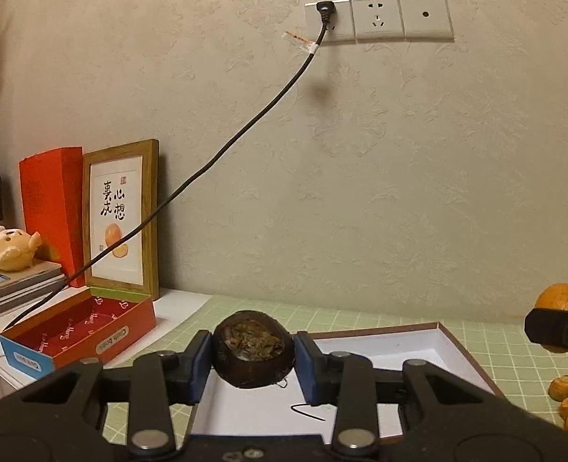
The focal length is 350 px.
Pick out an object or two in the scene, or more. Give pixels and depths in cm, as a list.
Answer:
- tray (384, 351): 47.3 cm

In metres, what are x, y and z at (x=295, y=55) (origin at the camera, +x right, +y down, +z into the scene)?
(0.026, -0.324, 0.592)

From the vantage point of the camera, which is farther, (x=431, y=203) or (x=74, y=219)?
(x=74, y=219)

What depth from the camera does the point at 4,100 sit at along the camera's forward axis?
3.150 feet

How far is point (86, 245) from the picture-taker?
795 mm

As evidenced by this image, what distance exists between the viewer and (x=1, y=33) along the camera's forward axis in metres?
0.931

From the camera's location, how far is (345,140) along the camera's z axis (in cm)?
59.7

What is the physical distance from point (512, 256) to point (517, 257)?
0.011m

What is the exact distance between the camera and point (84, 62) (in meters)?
0.775

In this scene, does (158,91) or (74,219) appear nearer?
(158,91)

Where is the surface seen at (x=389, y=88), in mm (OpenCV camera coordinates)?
(184, -246, 551)

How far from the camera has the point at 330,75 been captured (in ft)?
1.904

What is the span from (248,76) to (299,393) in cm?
55.6

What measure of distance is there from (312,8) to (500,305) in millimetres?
639

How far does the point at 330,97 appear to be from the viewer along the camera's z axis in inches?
23.22

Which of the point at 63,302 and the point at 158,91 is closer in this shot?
the point at 63,302

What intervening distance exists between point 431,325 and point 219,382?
1.022 feet

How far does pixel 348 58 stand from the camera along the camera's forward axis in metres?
0.563
